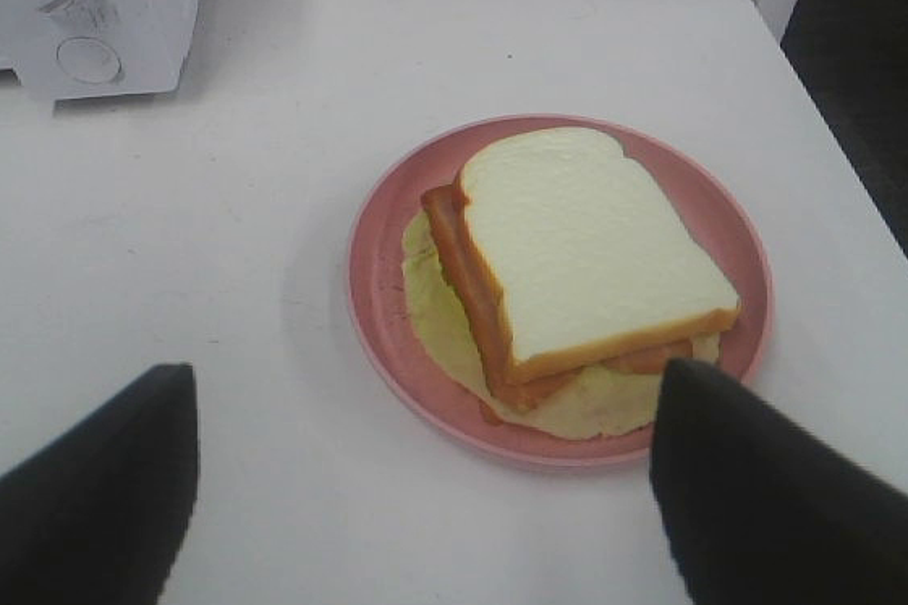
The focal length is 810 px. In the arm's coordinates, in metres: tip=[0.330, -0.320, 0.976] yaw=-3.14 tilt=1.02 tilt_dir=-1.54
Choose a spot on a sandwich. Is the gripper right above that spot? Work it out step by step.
Sandwich: at (581, 282)
Spot straight below the gripper: below the image
Gap right in the image ≈ 0.069 m
Gap up in the image ≈ 0.148 m
Image right, in the arm's axes = (cos(yaw), sin(yaw)) = (cos(-3.14), sin(-3.14)) = (-1.000, -0.002)
Image up, in the arm's axes = (-sin(yaw), cos(yaw)) = (0.002, -1.000)
Move = gap right × image right + gap up × image up = 0.069 × (-1.000, -0.002) + 0.148 × (0.002, -1.000) = (-0.069, -0.148) m
Goal = tip + move = (0.330, -0.320) + (-0.069, -0.148) = (0.261, -0.468) m
Length of the move = √((-0.069)² + (-0.148)²) = 0.163 m
Lined up (within 0.02 m)? 0.163 ≥ 0.02, so no
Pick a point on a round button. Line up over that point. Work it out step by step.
Round button: at (89, 59)
Spot straight below the gripper: below the image
Gap right in the image ≈ -0.203 m
Gap up in the image ≈ 0.322 m
Image right, in the arm's axes = (cos(yaw), sin(yaw)) = (cos(-3.14), sin(-3.14)) = (-1.000, -0.002)
Image up, in the arm's axes = (-sin(yaw), cos(yaw)) = (0.002, -1.000)
Move = gap right × image right + gap up × image up = -0.203 × (-1.000, -0.002) + 0.322 × (0.002, -1.000) = (0.204, -0.322) m
Goal = tip + move = (0.330, -0.320) + (0.204, -0.322) = (0.534, -0.642) m
Length of the move = √(0.204² + (-0.322)²) = 0.381 m
Lined up before moving (within 0.02 m)? 0.381 ≥ 0.02, so no
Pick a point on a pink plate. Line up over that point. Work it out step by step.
Pink plate: at (714, 220)
Spot straight below the gripper: below the image
Gap right in the image ≈ 0.148 m
Gap up in the image ≈ 0.203 m
Image right, in the arm's axes = (cos(yaw), sin(yaw)) = (cos(-3.14), sin(-3.14)) = (-1.000, -0.002)
Image up, in the arm's axes = (-sin(yaw), cos(yaw)) = (0.002, -1.000)
Move = gap right × image right + gap up × image up = 0.148 × (-1.000, -0.002) + 0.203 × (0.002, -1.000) = (-0.148, -0.203) m
Goal = tip + move = (0.330, -0.320) + (-0.148, -0.203) = (0.182, -0.523) m
Length of the move = √((-0.148)² + (-0.203)²) = 0.251 m
Lined up before moving (within 0.02 m)? 0.251 ≥ 0.02, so no
